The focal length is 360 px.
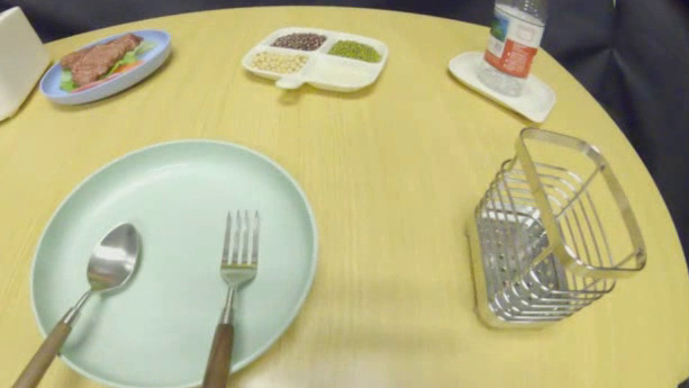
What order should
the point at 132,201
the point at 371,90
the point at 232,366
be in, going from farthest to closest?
the point at 371,90 > the point at 132,201 > the point at 232,366

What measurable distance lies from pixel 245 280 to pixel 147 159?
0.484ft

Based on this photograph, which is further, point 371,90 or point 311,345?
point 371,90

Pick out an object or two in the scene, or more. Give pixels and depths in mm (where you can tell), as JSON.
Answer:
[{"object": "holder", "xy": [553, 231]}, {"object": "pale green plate", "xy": [171, 180], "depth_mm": 271}, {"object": "fork", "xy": [224, 326], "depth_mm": 182}, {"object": "spoon", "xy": [75, 315], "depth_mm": 164}, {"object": "round table", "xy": [396, 202], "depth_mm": 288}]

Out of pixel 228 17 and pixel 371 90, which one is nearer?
pixel 371 90

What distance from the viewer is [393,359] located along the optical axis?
0.198m

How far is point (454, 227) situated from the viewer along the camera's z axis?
0.276 m

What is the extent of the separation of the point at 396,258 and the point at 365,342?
0.236 feet

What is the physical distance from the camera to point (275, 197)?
256 mm

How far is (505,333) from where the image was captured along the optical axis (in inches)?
8.52

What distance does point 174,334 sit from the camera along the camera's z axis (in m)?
0.187

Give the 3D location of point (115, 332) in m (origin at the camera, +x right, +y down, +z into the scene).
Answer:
(-0.142, 0.101, 0.181)

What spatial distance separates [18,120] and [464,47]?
2.288ft

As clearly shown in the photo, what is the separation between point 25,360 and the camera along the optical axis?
0.153 metres

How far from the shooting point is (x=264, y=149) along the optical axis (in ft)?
1.048

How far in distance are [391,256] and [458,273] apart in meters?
0.052

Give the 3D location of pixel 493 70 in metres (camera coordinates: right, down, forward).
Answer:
(0.203, -0.181, 0.406)

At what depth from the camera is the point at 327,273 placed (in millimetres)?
238
